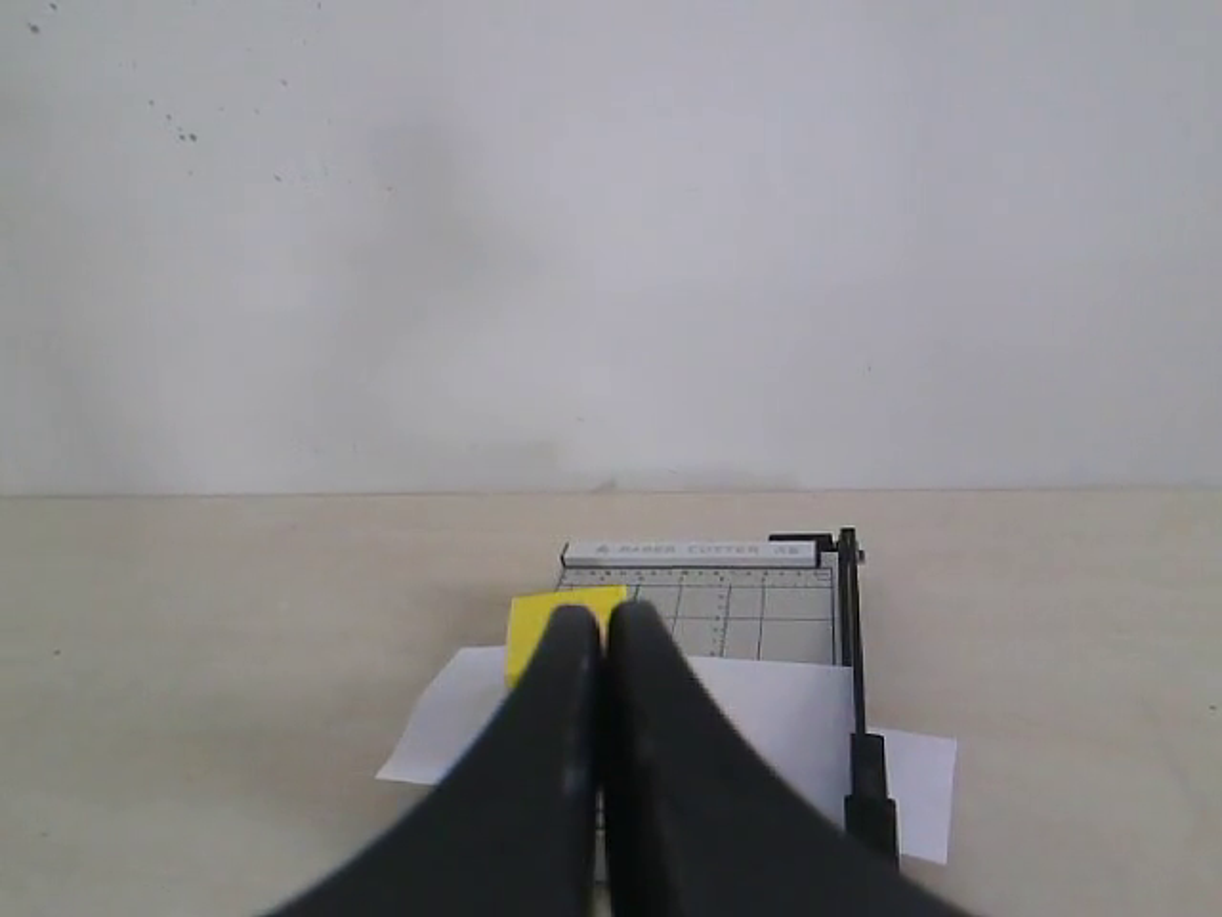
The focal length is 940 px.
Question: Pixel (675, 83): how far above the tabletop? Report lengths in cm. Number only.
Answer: 30.9

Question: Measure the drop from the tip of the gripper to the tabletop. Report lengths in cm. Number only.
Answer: 30.1

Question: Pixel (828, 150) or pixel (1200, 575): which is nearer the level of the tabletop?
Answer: pixel (1200, 575)

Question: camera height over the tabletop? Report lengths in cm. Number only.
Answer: 38.0

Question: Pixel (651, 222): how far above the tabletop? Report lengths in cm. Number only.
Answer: 22.1

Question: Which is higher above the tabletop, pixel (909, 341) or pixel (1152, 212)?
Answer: pixel (1152, 212)

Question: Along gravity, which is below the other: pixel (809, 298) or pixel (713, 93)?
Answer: pixel (809, 298)

